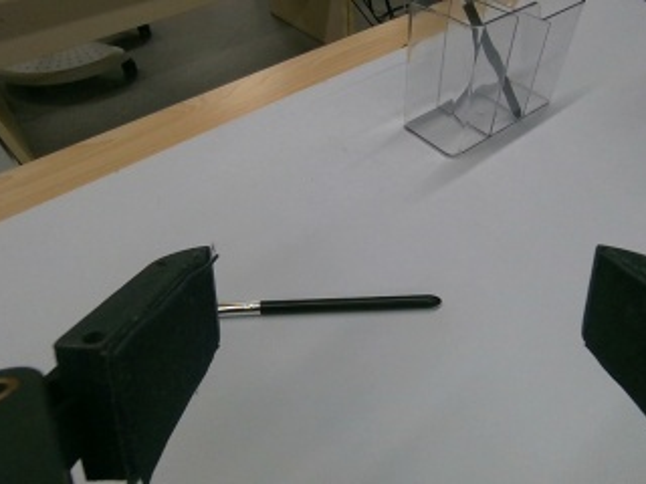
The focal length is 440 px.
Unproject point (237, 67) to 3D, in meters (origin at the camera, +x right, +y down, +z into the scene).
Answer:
(-0.333, -0.685, 1.743)

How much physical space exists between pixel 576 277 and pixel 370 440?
0.508 ft

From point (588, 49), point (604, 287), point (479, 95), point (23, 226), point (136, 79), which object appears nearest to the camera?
point (604, 287)

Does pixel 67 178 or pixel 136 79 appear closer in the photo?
pixel 67 178

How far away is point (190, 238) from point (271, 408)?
0.134m

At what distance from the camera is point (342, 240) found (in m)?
0.287

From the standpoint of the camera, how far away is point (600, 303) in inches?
3.32

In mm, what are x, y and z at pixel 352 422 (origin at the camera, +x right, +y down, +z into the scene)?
(14, 87, 210)

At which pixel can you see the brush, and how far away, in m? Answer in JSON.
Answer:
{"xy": [342, 303], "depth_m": 0.251}

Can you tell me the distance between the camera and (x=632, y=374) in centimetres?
7.7

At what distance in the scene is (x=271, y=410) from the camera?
219 millimetres

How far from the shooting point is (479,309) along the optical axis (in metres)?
0.243

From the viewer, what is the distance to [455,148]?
1.076 ft

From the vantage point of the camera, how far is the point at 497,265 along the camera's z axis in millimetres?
262

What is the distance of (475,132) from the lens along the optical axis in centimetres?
32.5

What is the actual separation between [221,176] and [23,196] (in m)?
0.172

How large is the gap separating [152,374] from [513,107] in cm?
34.4

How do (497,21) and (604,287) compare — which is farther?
(497,21)
